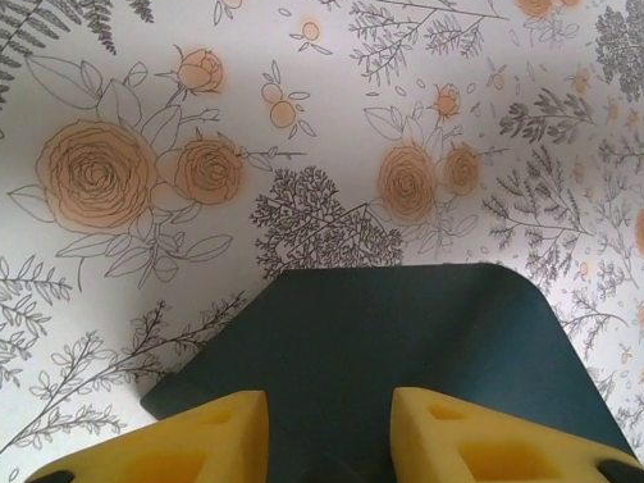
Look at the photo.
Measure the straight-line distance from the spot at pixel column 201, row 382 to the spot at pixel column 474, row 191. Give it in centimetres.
19.1

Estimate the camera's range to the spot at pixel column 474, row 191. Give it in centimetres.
28.6

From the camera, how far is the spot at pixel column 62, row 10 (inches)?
6.7

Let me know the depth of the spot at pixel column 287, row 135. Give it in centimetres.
21.9

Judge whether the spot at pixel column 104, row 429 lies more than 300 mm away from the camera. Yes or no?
No.

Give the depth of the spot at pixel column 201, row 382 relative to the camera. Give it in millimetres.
165

